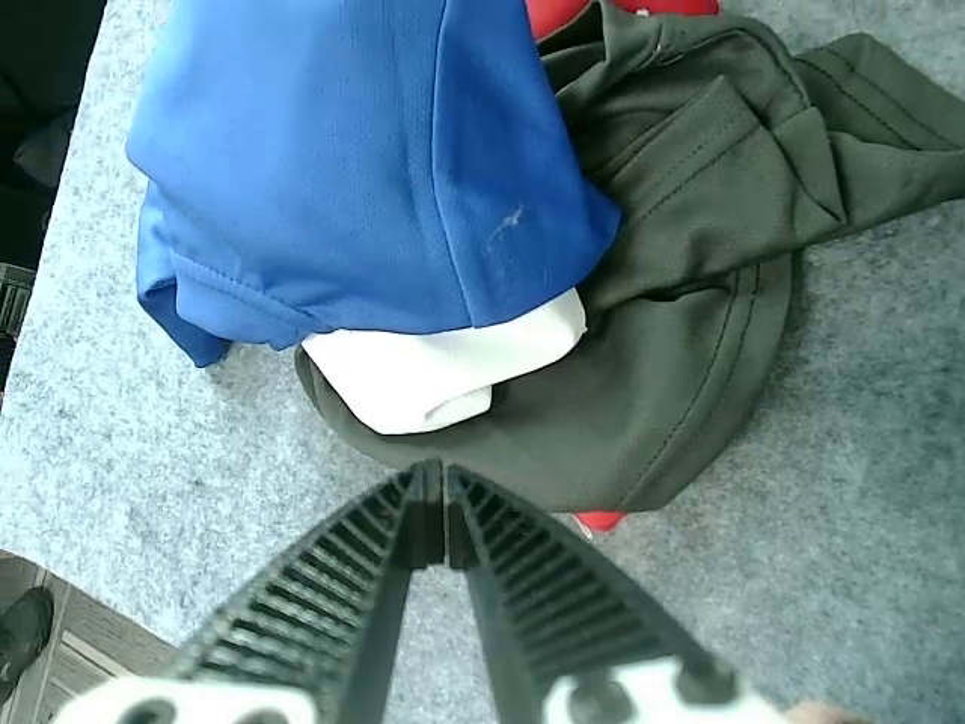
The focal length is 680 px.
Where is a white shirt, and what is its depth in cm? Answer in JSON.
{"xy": [445, 362], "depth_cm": 21.8}
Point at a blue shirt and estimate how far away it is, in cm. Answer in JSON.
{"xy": [346, 168], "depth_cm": 18.0}
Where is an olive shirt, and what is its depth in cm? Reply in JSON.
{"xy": [679, 347], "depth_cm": 21.1}
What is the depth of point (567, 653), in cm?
8.2
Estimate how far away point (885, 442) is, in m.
0.22
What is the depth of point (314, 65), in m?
0.17
